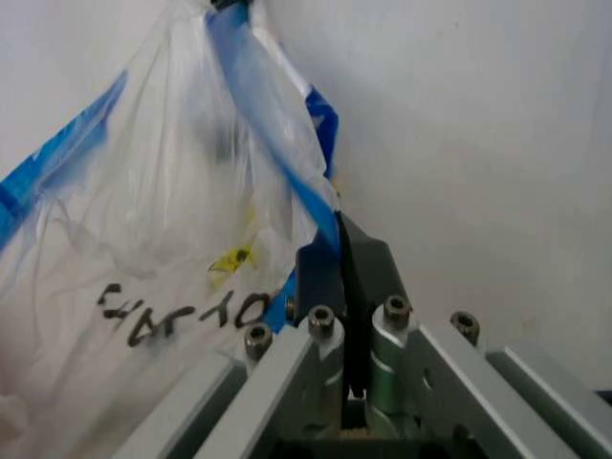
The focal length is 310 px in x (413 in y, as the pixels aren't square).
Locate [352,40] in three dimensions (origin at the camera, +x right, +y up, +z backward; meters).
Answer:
(0.062, 0.177, -0.383)

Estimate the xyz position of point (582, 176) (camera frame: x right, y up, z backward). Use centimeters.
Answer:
(34.8, 5.1, -37.9)

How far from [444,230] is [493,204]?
67 mm

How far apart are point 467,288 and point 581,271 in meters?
0.144

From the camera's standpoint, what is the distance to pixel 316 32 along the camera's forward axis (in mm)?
388

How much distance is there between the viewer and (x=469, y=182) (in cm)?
40.7

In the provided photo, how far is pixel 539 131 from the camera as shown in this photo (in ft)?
1.223

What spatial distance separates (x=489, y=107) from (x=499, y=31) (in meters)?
0.063

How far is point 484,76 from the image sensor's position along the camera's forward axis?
36.6cm

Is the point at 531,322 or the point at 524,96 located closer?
the point at 524,96

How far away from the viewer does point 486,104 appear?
375 millimetres

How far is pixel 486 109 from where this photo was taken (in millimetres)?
377

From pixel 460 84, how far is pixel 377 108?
10.0 cm

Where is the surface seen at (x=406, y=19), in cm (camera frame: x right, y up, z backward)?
(12.4, 18.7, -36.3)

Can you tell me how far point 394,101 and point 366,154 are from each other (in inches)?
2.41

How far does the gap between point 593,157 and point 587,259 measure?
10.7 cm

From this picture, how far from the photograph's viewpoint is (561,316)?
0.441 m

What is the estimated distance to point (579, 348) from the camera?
17.75 inches

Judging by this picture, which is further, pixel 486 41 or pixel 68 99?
pixel 68 99

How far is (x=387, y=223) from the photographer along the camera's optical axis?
447mm

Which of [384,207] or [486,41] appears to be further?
[384,207]
